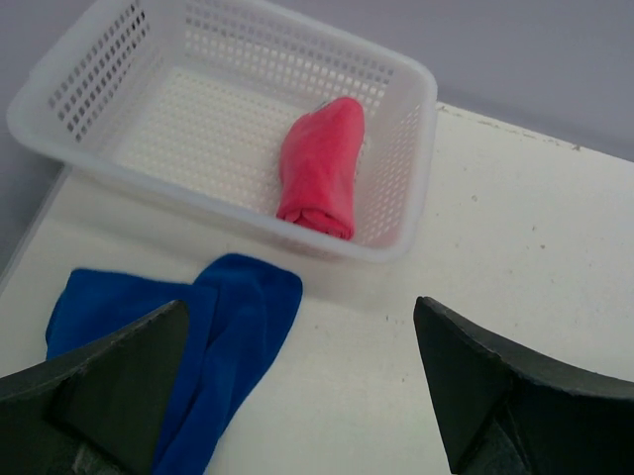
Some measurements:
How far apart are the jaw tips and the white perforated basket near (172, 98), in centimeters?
about 41.2 cm
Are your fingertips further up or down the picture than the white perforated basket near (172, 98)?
down
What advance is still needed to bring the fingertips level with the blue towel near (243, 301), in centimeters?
about 11.5 cm
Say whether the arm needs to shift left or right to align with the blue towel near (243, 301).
left
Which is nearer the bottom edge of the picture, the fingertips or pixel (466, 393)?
pixel (466, 393)
